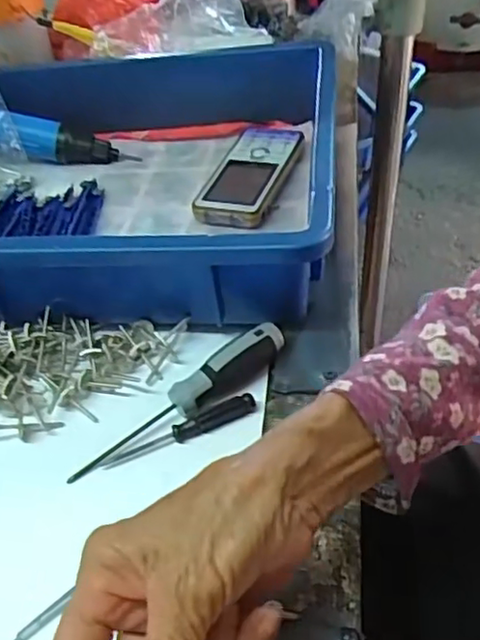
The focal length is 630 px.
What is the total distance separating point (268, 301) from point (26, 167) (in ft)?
1.017

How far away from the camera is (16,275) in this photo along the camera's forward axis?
0.397 meters

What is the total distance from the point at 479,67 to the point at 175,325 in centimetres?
252.7

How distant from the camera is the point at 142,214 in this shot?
53.0cm

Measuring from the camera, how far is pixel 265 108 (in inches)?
23.72

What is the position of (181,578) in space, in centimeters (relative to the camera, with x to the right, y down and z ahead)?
(-1.9, 8.5, 19.9)

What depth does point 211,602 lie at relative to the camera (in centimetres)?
19.8

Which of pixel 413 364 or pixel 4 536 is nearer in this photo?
pixel 413 364

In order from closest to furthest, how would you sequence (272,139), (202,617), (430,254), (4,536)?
1. (202,617)
2. (4,536)
3. (272,139)
4. (430,254)

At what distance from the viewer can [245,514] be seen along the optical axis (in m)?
0.211

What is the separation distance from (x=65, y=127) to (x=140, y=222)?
0.496 ft

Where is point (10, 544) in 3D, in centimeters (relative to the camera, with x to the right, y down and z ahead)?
(-12.9, 12.6, 33.9)

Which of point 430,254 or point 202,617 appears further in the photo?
point 430,254

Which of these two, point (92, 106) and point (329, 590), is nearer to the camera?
point (329, 590)

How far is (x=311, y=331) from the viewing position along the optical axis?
0.406 m

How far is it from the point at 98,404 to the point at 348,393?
184 mm

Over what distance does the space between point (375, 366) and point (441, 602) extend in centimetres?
16.9

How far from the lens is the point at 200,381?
36.5 cm

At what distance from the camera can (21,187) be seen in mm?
586

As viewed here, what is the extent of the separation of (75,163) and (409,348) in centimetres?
42.2

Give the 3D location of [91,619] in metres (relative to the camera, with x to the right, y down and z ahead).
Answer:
(-0.053, 0.107, 0.214)

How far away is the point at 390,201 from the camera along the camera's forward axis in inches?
37.16

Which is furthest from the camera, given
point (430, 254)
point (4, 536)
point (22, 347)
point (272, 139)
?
point (430, 254)
